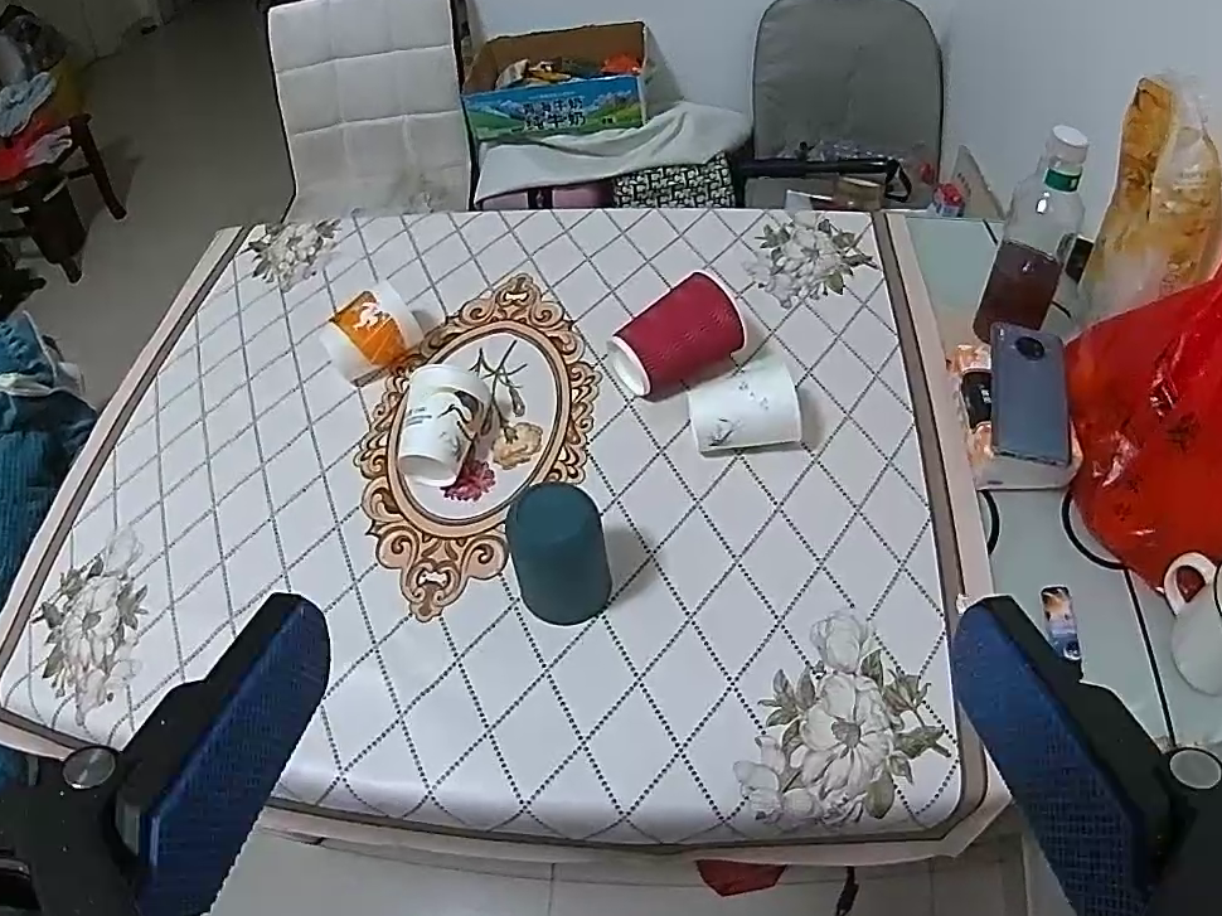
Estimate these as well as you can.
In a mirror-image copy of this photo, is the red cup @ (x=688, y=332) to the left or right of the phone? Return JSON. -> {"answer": "right"}
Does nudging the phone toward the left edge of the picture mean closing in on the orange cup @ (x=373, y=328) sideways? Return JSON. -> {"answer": "yes"}
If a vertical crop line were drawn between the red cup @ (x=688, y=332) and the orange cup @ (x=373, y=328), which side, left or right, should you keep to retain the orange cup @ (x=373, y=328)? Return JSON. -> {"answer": "left"}
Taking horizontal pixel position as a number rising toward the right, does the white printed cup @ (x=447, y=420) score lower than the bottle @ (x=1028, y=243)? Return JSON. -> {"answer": "yes"}
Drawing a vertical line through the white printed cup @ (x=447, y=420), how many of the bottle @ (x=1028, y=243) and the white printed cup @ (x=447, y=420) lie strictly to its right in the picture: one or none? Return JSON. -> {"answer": "one"}
